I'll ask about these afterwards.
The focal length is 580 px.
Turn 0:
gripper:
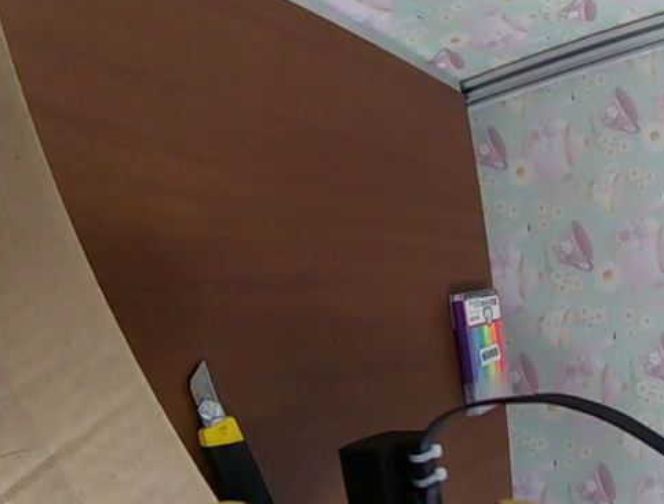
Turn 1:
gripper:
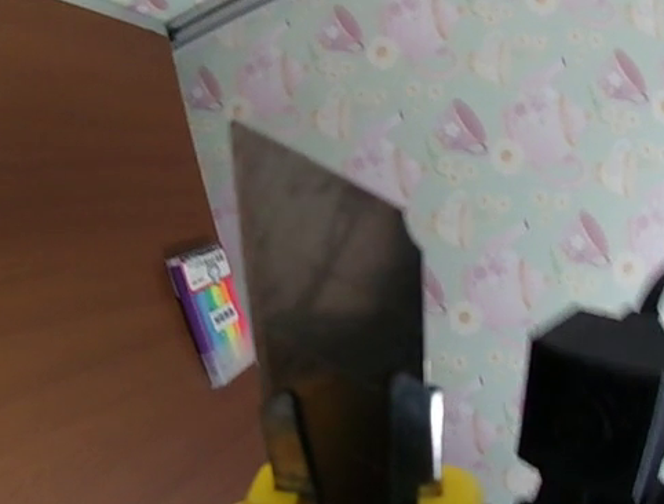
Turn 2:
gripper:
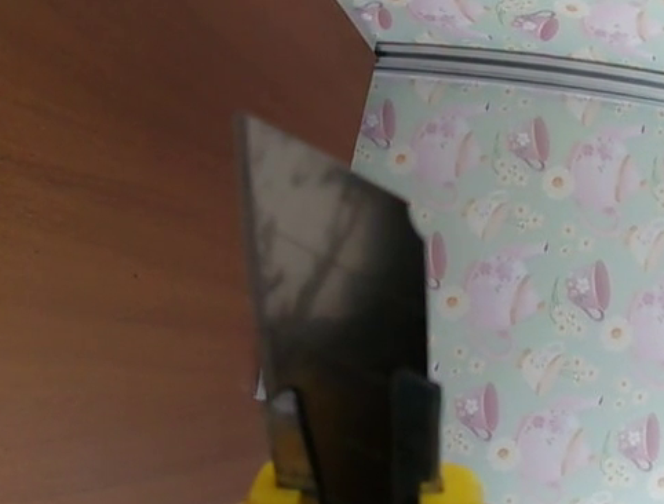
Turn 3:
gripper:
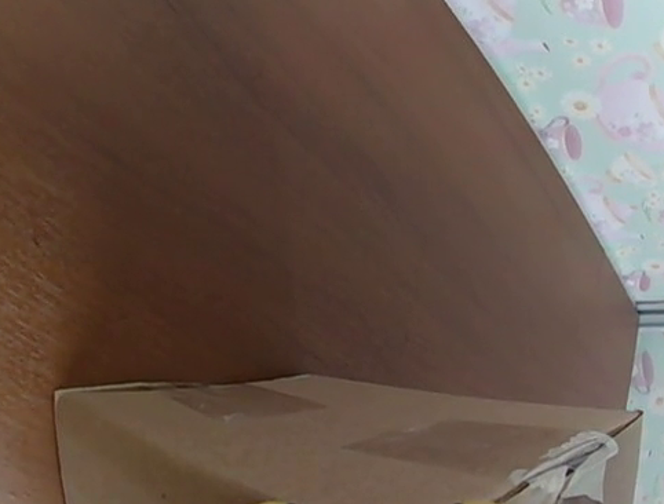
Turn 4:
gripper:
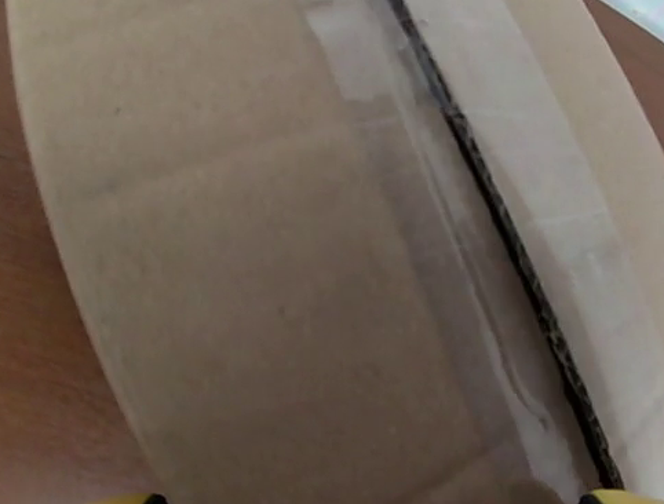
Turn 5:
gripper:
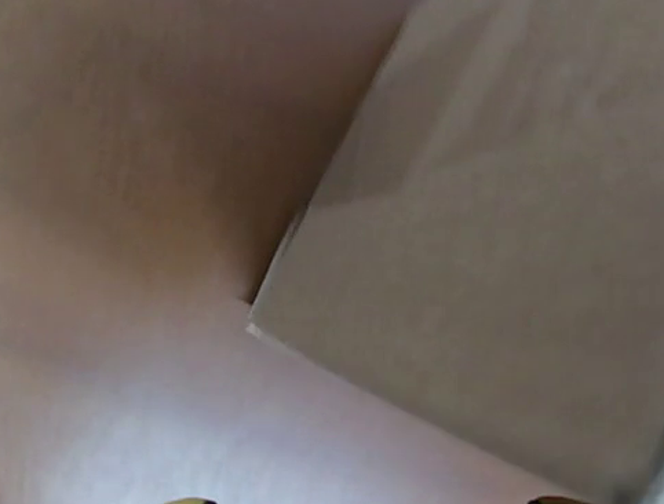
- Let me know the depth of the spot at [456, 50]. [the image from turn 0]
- Approx. 72.0 centimetres.
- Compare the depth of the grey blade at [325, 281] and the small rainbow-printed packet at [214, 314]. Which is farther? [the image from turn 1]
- The small rainbow-printed packet.
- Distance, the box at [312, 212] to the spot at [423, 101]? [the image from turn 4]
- Approx. 3.2 centimetres.
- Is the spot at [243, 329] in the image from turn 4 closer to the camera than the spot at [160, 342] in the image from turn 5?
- Yep.
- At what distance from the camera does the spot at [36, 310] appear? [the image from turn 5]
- Approx. 17.7 centimetres.
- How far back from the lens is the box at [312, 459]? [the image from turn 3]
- Approx. 12.9 centimetres.
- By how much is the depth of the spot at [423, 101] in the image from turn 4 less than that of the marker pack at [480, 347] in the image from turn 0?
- 52.4 centimetres.
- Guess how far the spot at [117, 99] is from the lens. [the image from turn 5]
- Approx. 18.2 centimetres.
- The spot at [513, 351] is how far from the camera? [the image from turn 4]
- Approx. 10.0 centimetres.
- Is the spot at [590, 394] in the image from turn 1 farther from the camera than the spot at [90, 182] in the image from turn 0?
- Nope.
